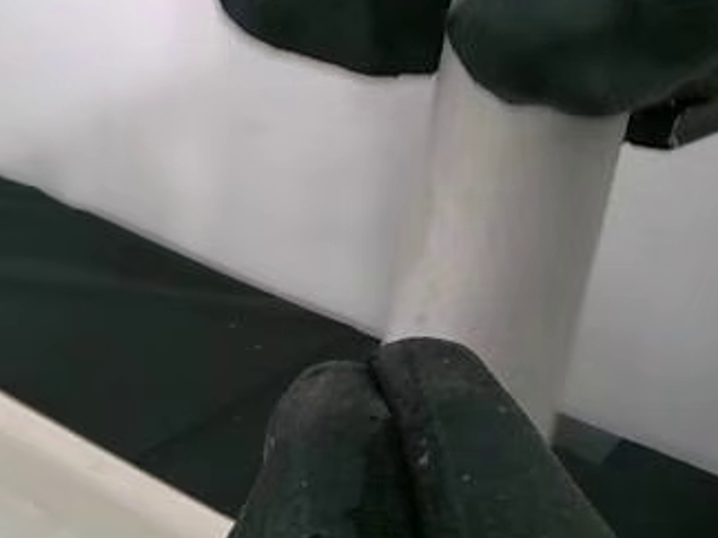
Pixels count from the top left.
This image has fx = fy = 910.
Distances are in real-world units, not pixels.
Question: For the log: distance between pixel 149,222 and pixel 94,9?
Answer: 13.8 centimetres

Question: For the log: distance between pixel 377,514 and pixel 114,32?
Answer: 54.5 centimetres

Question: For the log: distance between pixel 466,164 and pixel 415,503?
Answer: 10.2 centimetres

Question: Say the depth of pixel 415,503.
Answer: 6.9 centimetres

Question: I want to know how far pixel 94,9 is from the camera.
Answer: 56.7 centimetres

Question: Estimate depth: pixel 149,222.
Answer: 59.0 centimetres

